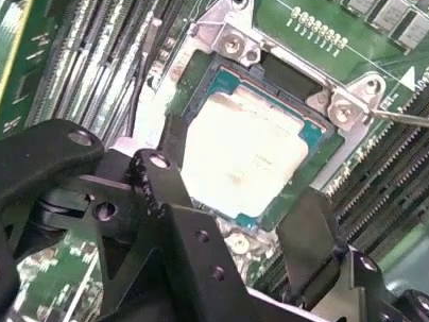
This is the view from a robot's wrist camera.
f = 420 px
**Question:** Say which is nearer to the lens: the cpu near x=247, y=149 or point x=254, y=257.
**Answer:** the cpu near x=247, y=149

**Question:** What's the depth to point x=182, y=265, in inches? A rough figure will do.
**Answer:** 3in

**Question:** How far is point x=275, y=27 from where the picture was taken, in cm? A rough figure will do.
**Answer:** 15cm

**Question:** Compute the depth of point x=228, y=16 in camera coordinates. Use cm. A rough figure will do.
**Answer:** 15cm

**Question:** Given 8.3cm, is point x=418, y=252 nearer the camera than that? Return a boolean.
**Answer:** false

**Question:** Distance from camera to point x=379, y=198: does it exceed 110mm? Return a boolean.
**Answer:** true

